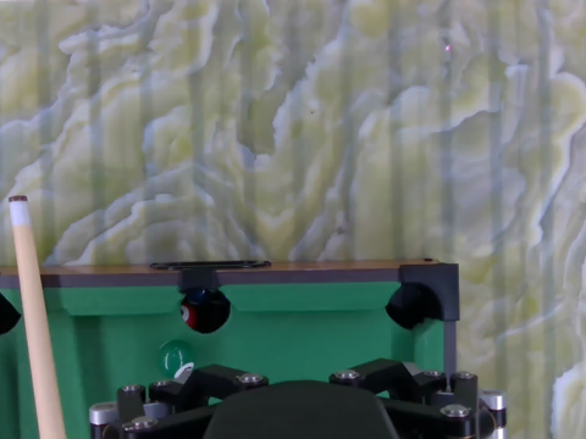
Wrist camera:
**Question:** distance camera point x=442, y=117
a. 445 mm b. 277 mm c. 172 mm
**Answer:** a. 445 mm

**Question:** Please report the distance between the lens and point x=156, y=42.
a. 783 mm b. 446 mm
**Answer:** b. 446 mm

**Question:** Camera-to-point x=79, y=137 range?
a. 715 mm b. 447 mm
**Answer:** b. 447 mm

**Question:** How far is point x=204, y=145 from me, looking through this camera?
a. 120 mm b. 232 mm c. 62 mm d. 446 mm
**Answer:** d. 446 mm

**Question:** Camera-to-point x=466, y=59 range?
a. 701 mm b. 445 mm
**Answer:** b. 445 mm

